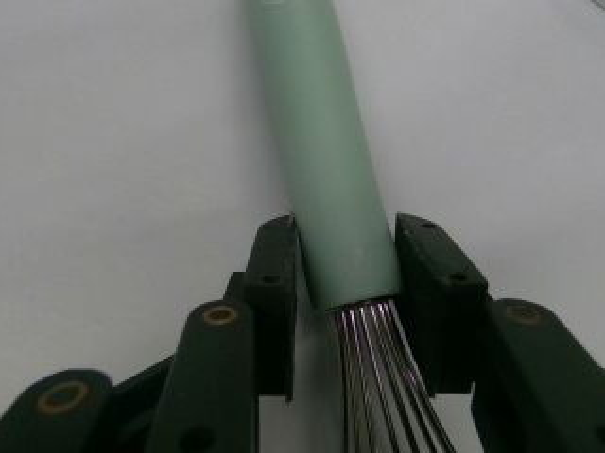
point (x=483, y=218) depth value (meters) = 0.122
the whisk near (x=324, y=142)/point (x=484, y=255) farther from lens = point (x=484, y=255)
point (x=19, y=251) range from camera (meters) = 0.112
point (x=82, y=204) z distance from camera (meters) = 0.116
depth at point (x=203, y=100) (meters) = 0.124
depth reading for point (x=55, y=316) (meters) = 0.109
